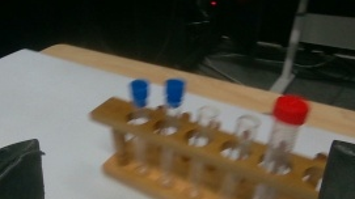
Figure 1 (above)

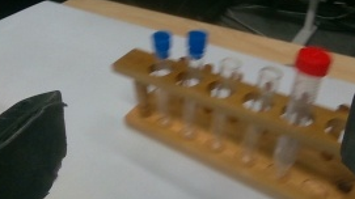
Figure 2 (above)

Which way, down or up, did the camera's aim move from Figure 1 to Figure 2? Down.
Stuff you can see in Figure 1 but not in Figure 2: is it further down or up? Up.
